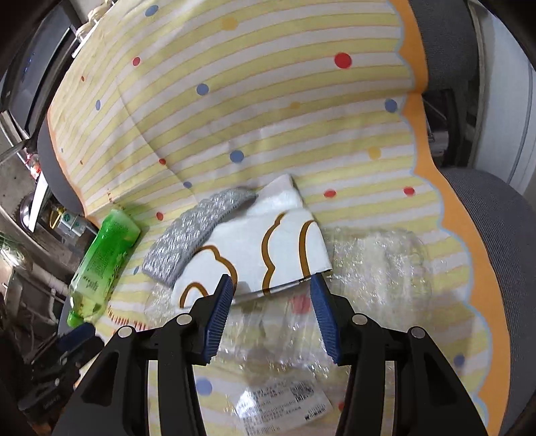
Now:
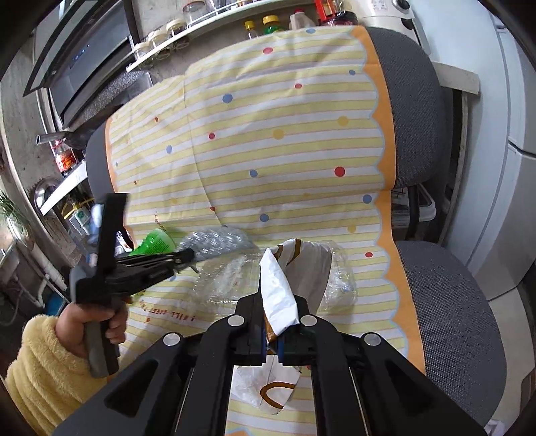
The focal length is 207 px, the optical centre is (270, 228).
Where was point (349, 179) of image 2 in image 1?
[359, 73]
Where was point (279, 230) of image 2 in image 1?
[264, 171]
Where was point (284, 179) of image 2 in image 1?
[254, 86]
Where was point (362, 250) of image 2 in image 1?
[397, 184]
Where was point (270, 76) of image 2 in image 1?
out of view
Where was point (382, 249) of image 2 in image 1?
[426, 181]
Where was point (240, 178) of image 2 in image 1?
[185, 103]
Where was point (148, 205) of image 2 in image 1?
[99, 184]
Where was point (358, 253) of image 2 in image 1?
[393, 189]
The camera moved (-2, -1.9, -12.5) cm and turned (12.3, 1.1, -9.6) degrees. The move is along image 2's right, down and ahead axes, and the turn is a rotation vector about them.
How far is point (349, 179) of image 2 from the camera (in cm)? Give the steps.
Same point in image 1: (359, 73)
Lens distortion: too large to triangulate
Depth by eye ≈ 27.9 cm
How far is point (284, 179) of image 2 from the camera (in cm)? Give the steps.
Same point in image 1: (254, 86)
Lens distortion: too large to triangulate
Depth by eye ≈ 29.5 cm
